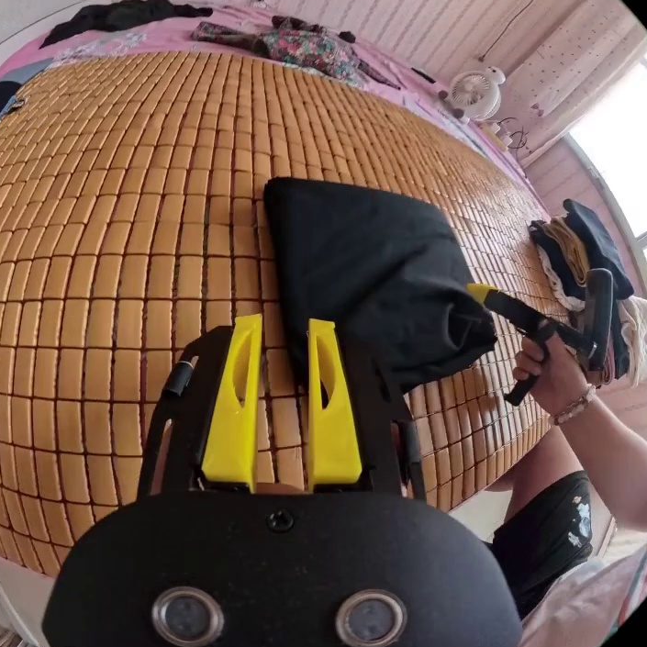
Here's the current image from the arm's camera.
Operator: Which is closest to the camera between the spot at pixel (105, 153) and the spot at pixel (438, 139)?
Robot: the spot at pixel (105, 153)
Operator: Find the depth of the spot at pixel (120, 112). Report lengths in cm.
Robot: 26.4 cm
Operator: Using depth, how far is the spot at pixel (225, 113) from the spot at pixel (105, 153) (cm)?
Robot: 22.1 cm
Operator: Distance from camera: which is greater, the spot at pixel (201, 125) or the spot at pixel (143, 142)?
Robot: the spot at pixel (201, 125)
